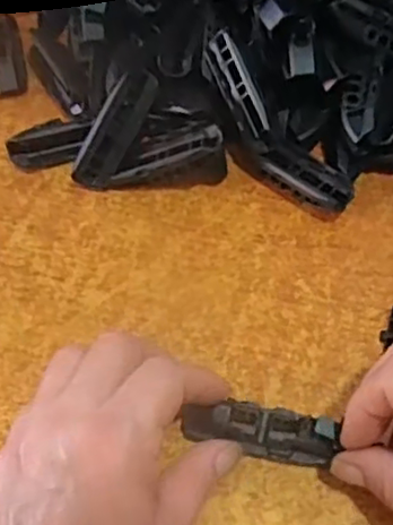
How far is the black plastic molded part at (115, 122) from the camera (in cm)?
40.6
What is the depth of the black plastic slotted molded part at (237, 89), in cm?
40.4
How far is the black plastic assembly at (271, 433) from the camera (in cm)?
33.0
